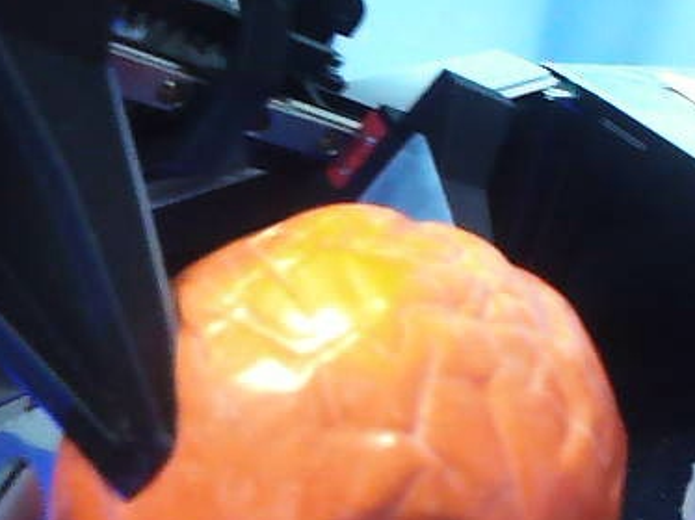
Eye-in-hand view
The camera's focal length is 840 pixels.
The distance from the gripper fingertips to the orange at column 342, row 405 is what? No need to be exact.
The fingertips are 1 cm from the orange at column 342, row 405.
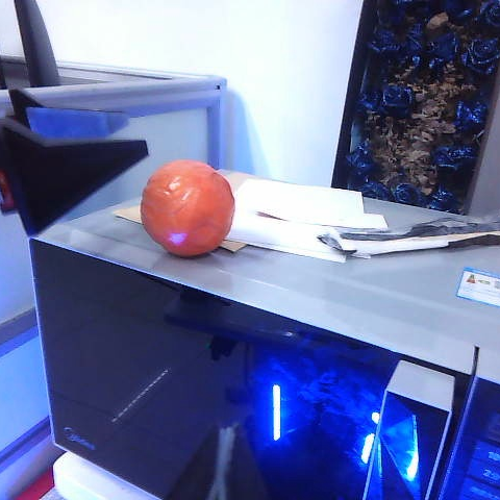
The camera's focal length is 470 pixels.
The distance from the gripper fingertips to the plastic-wrapped utensil pack is what? No need to be exact.
The fingertips are 40 cm from the plastic-wrapped utensil pack.
